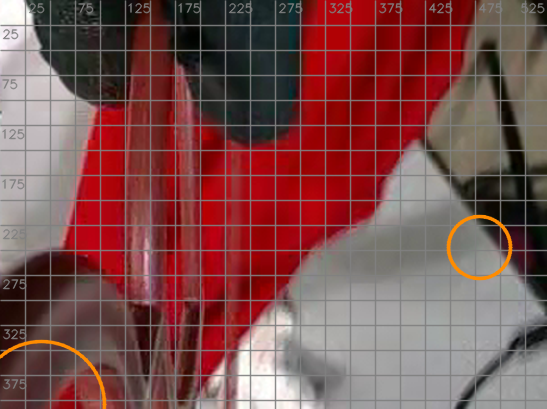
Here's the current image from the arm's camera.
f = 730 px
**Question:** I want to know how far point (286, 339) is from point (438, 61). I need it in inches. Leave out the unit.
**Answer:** 12.6

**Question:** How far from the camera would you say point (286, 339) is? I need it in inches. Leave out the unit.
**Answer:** 23.9

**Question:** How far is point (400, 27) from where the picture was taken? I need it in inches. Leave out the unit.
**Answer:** 12.4

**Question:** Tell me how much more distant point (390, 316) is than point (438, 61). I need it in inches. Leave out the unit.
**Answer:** 8.8

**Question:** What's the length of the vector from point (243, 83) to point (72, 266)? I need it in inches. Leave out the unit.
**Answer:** 1.0

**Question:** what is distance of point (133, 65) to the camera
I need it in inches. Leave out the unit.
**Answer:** 2.9

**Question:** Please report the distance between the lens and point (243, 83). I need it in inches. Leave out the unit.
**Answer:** 2.9

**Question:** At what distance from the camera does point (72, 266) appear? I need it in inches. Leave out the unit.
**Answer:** 2.5

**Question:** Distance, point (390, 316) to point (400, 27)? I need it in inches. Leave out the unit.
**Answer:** 12.1

